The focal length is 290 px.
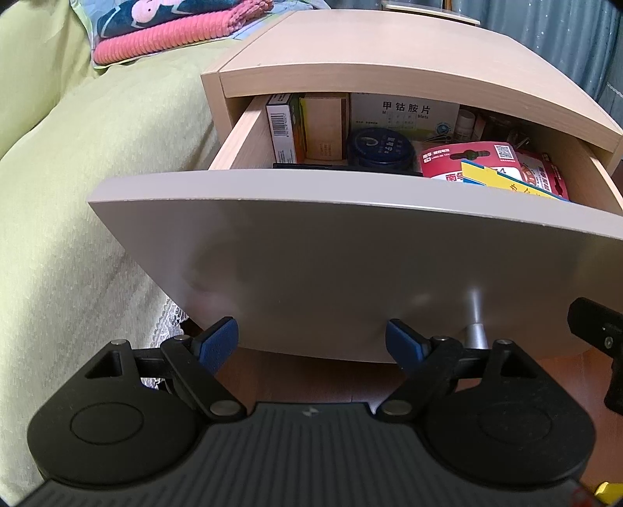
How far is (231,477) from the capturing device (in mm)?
39

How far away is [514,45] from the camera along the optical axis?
0.869 ft

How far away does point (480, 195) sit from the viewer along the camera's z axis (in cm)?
7.8

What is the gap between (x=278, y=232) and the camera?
0.09m

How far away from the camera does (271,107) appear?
0.21 metres

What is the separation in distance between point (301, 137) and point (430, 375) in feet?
0.79

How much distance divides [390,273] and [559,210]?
69 mm

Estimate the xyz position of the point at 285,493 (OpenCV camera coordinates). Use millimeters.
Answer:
(-6, 41, 37)

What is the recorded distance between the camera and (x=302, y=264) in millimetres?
108

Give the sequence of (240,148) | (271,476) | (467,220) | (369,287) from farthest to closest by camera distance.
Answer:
(240,148) → (369,287) → (467,220) → (271,476)

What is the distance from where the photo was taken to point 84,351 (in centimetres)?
22.5

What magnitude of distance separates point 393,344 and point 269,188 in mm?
84

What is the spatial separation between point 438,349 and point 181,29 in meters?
0.96

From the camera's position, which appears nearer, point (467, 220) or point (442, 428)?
point (442, 428)

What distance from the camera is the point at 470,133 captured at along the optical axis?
0.28 m

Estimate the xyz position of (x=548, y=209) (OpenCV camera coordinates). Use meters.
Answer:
(0.078, -0.016, 0.075)

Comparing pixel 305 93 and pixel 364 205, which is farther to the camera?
pixel 305 93
